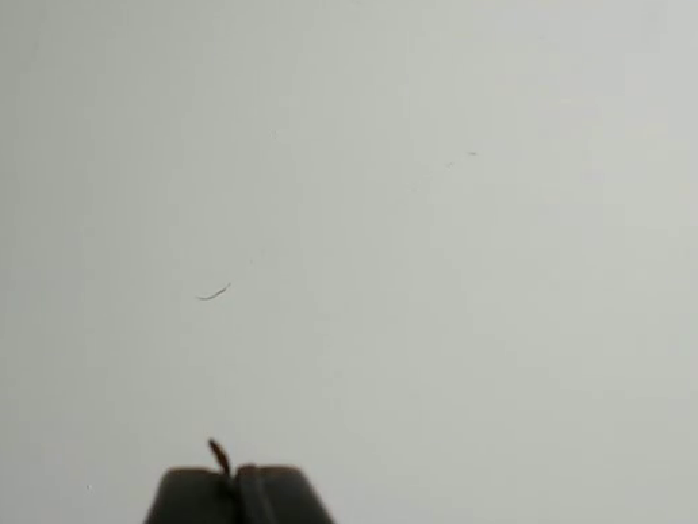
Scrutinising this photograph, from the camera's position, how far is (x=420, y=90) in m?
0.394

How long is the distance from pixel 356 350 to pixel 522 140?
0.086 metres

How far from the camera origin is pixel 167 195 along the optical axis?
0.382 meters

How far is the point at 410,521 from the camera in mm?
403

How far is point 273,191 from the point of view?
0.388 m

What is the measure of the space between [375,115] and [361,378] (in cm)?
8.4

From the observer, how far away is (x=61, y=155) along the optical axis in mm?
375

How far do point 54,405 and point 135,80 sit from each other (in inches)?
4.16

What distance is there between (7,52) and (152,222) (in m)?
0.070

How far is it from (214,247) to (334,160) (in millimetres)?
47

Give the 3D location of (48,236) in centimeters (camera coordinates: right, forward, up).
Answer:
(-9.4, 37.6, 0.8)

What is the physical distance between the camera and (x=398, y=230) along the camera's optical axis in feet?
1.300

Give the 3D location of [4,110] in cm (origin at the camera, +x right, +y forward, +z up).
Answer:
(-10.6, 37.1, 4.7)

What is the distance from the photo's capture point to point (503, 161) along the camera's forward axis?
0.401 meters

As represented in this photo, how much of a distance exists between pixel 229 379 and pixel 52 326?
59 millimetres

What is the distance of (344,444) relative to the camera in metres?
0.398

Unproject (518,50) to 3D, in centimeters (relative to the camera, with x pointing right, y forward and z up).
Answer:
(5.3, 40.0, 6.7)

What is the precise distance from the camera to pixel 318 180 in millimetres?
390
